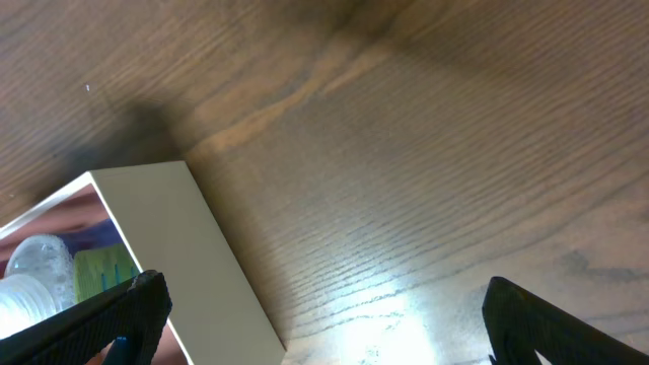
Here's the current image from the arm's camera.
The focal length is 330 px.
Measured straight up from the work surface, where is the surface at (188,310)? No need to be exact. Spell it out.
eight centimetres
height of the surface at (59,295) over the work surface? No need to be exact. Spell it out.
ten centimetres
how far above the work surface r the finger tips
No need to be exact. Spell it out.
sixteen centimetres
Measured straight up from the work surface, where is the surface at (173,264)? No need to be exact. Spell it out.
seven centimetres
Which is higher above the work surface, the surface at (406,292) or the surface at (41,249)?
the surface at (41,249)
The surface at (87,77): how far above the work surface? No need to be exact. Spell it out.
zero centimetres
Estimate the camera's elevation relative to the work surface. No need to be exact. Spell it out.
twenty-five centimetres
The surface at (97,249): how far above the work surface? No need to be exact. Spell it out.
eight centimetres
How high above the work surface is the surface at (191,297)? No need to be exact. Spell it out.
seven centimetres
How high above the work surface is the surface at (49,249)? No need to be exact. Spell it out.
ten centimetres
